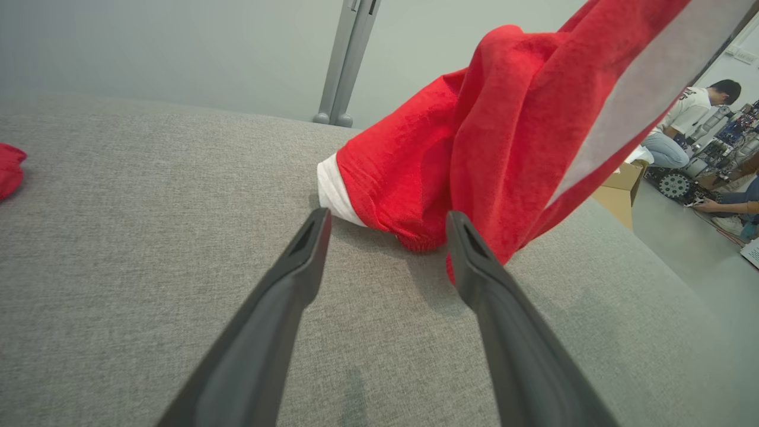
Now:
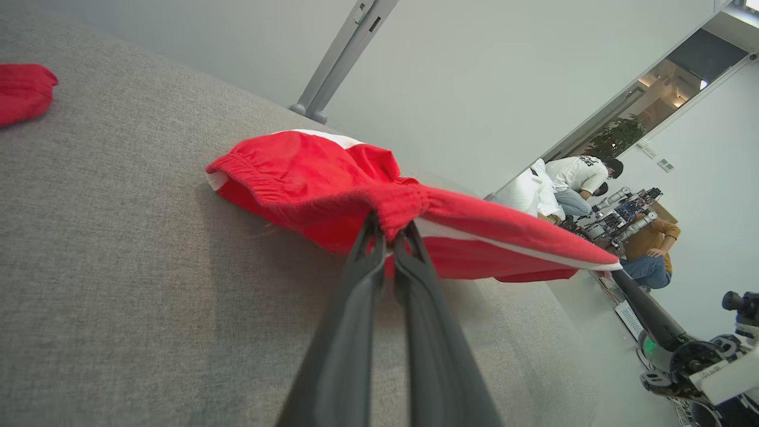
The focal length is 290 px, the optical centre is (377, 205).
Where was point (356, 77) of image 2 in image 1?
[369, 68]
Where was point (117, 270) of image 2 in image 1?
[91, 342]
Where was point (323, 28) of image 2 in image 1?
[321, 27]
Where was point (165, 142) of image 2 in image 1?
[149, 187]
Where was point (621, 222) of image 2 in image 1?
[727, 148]
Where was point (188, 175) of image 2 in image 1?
[174, 216]
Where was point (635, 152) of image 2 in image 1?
[726, 62]
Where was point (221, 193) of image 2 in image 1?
moved
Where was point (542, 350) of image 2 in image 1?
[658, 333]
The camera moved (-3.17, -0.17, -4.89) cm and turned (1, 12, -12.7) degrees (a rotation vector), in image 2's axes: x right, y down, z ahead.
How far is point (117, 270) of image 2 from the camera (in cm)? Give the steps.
Same point in image 1: (91, 342)
Lens distortion: too large to triangulate
Depth by eye ~ 14.1 cm
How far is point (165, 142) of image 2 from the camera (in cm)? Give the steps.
Same point in image 1: (149, 187)
Lens distortion: small
Corrected for the turn = (149, 187) rotated by (-1, -12, 12.7) degrees = (43, 120)
Shift in x = 43 - 165 = -122 px
Pixels from centre = 43 - 377 = -334 px
Depth = (focal length * move right - pixels from centre * move ahead) / shift = (290 * (-3.17) - (-334) * (-4.89)) / (-122) = (-919.3 - 1633.26) / (-122) = -2552.56 / (-122) = 20.9 cm
